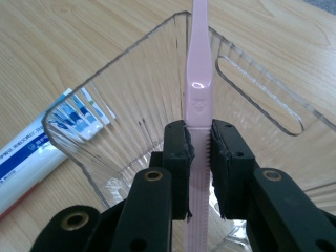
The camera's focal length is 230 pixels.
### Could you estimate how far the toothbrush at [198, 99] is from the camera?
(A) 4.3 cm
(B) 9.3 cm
(B)

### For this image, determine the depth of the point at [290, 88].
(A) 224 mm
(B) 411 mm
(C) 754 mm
(A)

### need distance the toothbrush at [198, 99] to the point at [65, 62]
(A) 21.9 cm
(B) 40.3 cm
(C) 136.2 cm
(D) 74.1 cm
(A)

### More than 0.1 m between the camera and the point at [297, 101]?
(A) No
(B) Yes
(B)

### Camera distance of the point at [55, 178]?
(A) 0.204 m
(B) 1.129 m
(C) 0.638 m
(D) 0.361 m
(A)

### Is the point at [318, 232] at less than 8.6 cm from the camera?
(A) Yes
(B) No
(A)

